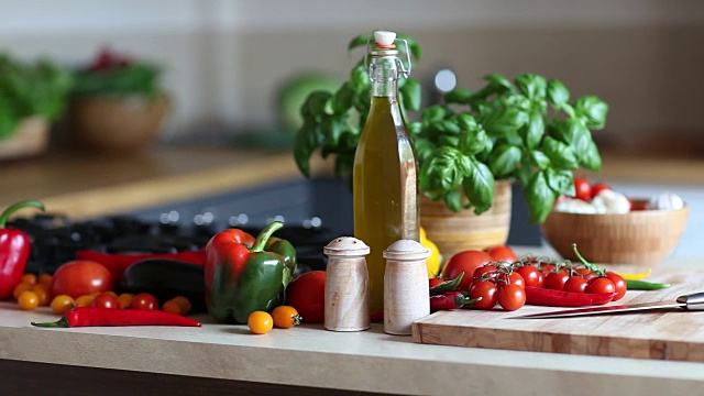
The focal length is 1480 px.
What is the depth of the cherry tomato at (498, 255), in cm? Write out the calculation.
Edges: (484, 251), (515, 253)
Real span ≈ 3.6 cm
Span in pixels = √((515 − 484)² + (253 − 251)²) = 31 px
Depth = focal length × real span / span in pixels = 1480 × 3.6 / 31 = 171.9 cm
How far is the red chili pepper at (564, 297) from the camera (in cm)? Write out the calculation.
Edges: (525, 294), (611, 300)
Real span ≈ 8.8 cm
Span in pixels = √((611 − 525)² + (300 − 294)²) = 86 px
Depth = focal length × real span / span in pixels = 1480 × 8.8 / 86 = 151.4 cm
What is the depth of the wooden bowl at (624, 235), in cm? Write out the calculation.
Edges: (542, 231), (686, 224)
Real span ≈ 17.4 cm
Span in pixels = √((686 − 542)² + (231 − 224)²) = 144 px
Depth = focal length × real span / span in pixels = 1480 × 17.4 / 144 = 178.8 cm
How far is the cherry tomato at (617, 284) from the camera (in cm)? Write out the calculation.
Edges: (609, 271), (616, 301)
Real span ≈ 3.2 cm
Span in pixels = √((616 − 609)² + (301 − 271)²) = 31 px
Depth = focal length × real span / span in pixels = 1480 × 3.2 / 31 = 152.8 cm
